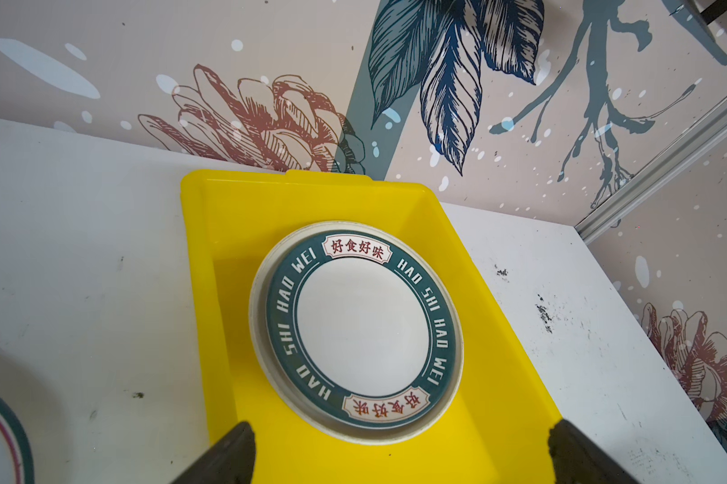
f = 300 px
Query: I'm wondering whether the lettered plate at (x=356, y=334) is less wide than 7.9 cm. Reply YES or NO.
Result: NO.
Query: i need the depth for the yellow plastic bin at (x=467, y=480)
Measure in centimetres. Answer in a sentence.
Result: The estimated depth of the yellow plastic bin at (x=467, y=480) from the camera is 28.5 cm.
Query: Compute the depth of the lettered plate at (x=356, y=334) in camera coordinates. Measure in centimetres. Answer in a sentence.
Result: Relative to the camera, the lettered plate at (x=356, y=334) sits at a depth of 26.6 cm.
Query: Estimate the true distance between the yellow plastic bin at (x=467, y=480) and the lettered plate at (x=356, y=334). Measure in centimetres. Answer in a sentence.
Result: The vector from the yellow plastic bin at (x=467, y=480) to the lettered plate at (x=356, y=334) has a length of 16.9 cm.
